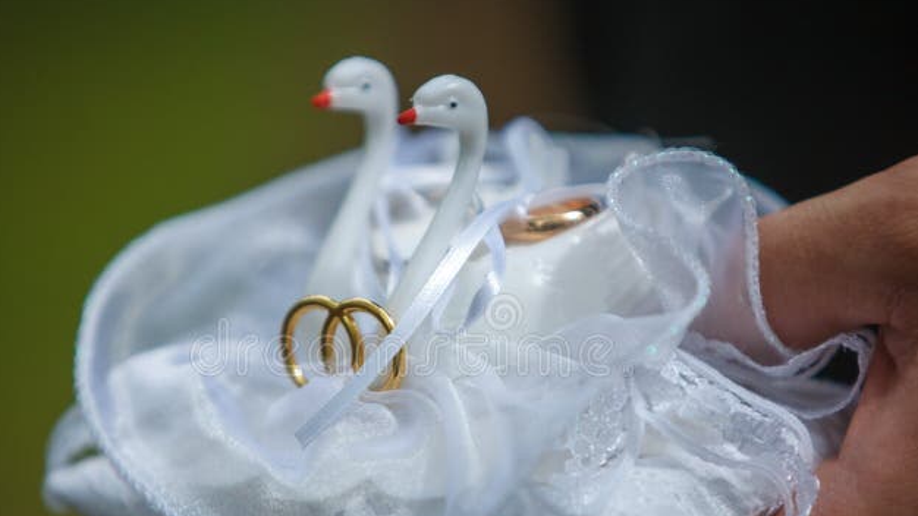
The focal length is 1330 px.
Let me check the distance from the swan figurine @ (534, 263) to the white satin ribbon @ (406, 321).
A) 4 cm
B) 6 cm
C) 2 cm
A
